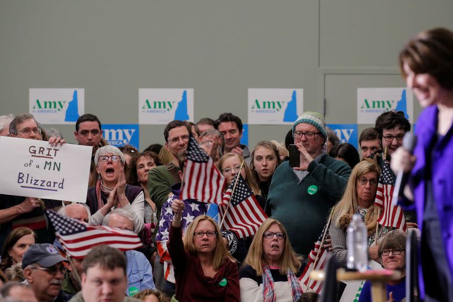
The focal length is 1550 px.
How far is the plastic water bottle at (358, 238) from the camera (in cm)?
706.4
